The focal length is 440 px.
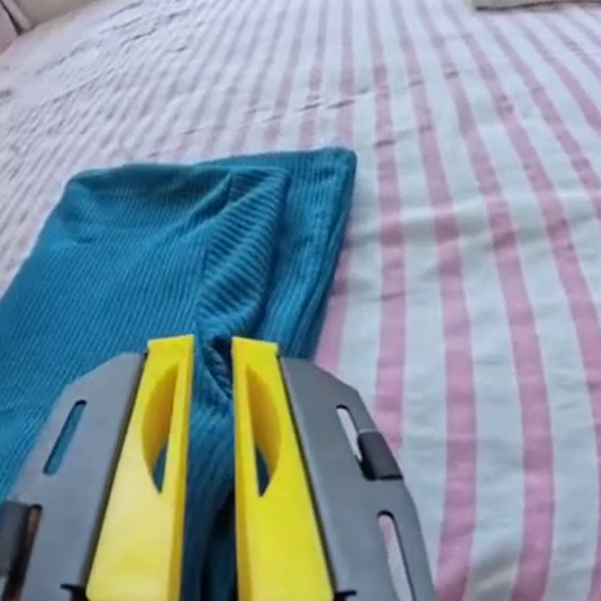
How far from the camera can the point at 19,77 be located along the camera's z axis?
115.4cm

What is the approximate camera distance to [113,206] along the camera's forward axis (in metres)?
0.393

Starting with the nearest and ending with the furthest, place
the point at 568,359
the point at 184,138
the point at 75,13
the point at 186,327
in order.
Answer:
the point at 568,359 < the point at 186,327 < the point at 184,138 < the point at 75,13

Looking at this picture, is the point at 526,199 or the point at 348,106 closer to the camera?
the point at 526,199

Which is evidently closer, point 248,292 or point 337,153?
point 248,292

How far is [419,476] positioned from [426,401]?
0.135ft

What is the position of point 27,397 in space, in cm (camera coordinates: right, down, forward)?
(-18.0, 6.2, 24.7)

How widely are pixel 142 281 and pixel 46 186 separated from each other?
0.361 metres

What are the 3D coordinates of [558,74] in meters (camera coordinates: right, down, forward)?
(0.266, -0.228, 0.381)

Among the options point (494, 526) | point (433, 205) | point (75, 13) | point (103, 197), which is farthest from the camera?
point (75, 13)

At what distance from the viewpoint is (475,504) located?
0.614 ft

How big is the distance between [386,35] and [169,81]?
0.339 meters

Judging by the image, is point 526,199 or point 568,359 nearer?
point 568,359

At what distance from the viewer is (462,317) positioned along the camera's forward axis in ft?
0.839

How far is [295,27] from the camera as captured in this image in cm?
64.4

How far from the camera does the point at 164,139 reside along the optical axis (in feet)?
1.674

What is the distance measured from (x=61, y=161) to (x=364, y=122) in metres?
0.448

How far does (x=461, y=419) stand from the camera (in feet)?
0.706

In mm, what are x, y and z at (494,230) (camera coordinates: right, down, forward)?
(132, -49, 288)

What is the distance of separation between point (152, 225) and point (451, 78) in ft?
1.106

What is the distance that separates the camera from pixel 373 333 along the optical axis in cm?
26.7

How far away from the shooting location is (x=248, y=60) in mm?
603

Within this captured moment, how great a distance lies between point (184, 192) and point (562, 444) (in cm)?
33.7
